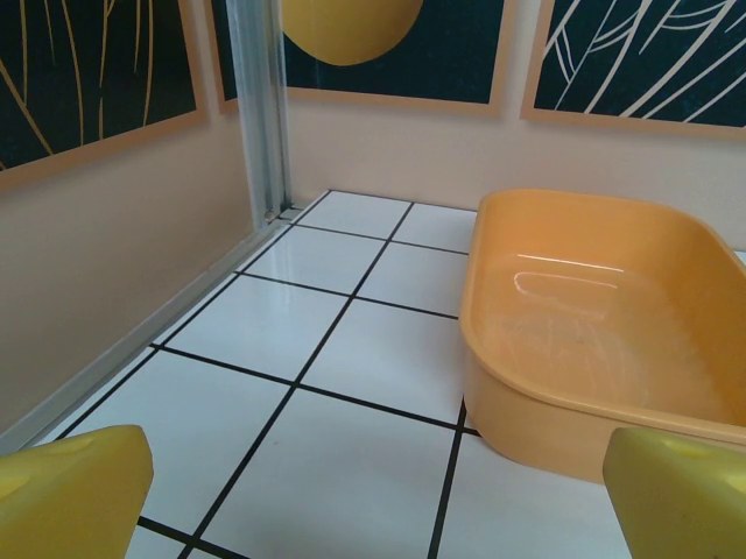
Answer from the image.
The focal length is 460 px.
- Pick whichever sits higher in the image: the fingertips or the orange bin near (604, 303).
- the orange bin near (604, 303)
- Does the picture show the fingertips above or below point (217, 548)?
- above
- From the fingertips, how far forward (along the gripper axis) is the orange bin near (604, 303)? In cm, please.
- around 24.5 cm
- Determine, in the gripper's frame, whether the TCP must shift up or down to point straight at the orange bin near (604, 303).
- down
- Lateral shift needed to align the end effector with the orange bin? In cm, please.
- right by 17.9 cm
